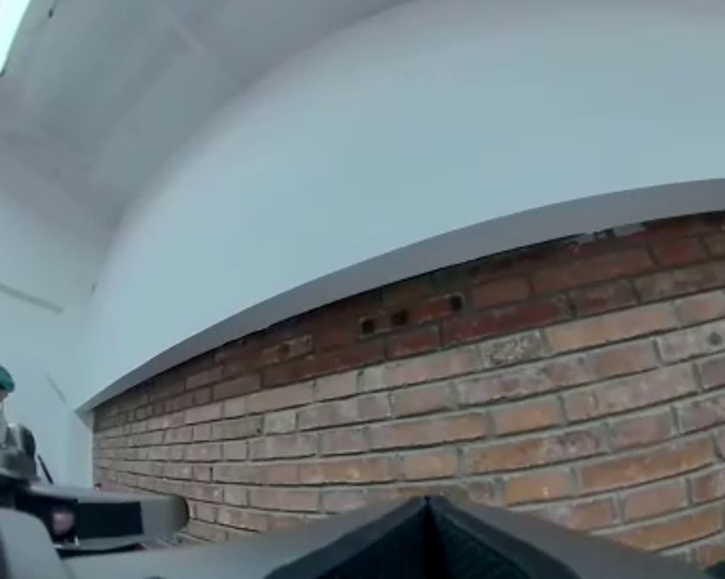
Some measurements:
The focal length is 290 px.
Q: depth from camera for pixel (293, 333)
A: 0.740 m
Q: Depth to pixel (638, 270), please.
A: 0.377 m
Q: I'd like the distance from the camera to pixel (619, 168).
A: 0.343 m
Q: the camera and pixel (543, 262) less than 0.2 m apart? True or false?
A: false
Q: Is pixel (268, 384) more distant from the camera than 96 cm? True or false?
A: false
